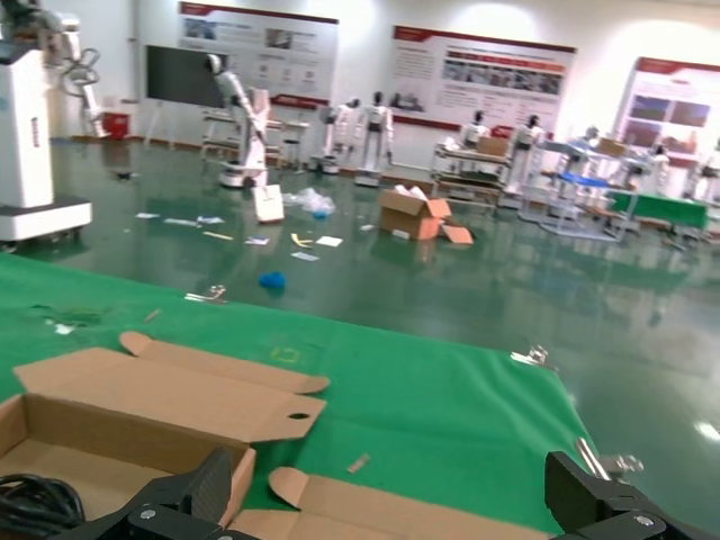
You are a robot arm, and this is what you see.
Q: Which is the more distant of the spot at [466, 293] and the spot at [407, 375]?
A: spot at [466, 293]
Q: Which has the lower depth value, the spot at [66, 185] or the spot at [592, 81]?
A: spot at [66, 185]
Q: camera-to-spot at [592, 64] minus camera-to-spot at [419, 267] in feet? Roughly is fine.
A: 6
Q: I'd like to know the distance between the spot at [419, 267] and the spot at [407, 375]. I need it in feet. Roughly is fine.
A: 10
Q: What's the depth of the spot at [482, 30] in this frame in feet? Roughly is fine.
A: 19
